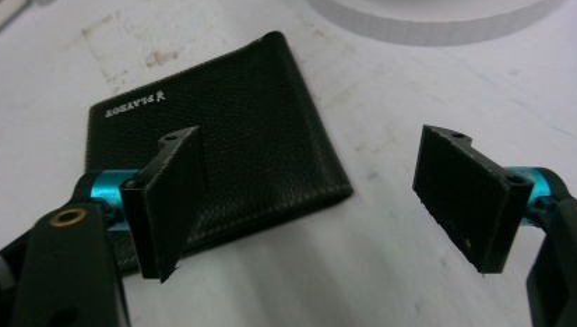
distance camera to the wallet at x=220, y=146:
13.5 centimetres
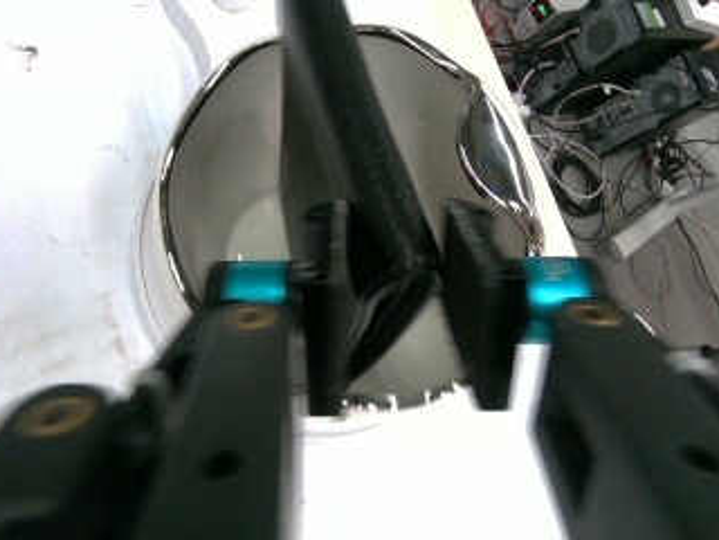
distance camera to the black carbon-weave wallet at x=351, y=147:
10.5 centimetres
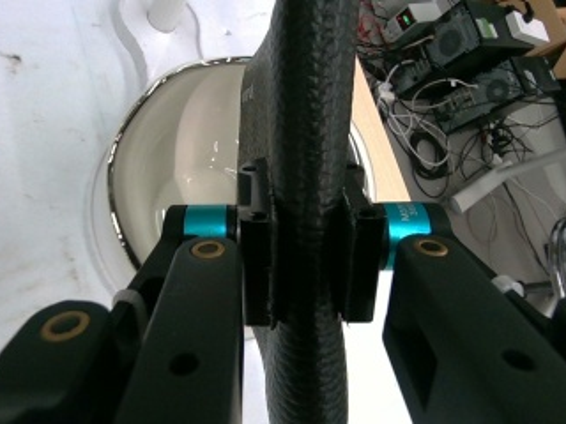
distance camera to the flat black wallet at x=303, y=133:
8.9 centimetres
